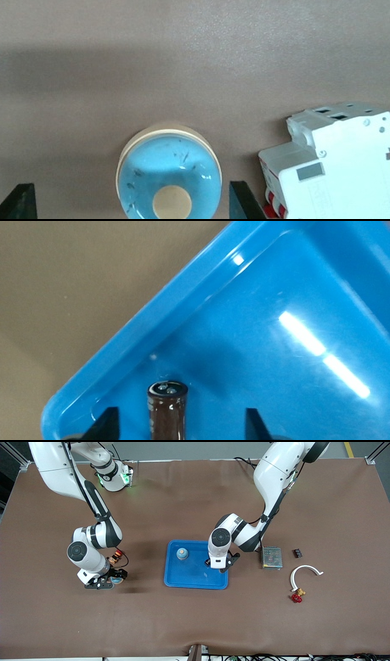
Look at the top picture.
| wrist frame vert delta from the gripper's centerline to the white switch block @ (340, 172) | Up by 4 millimetres. |
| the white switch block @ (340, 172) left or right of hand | Right. |
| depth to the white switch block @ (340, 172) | 172 millimetres. |
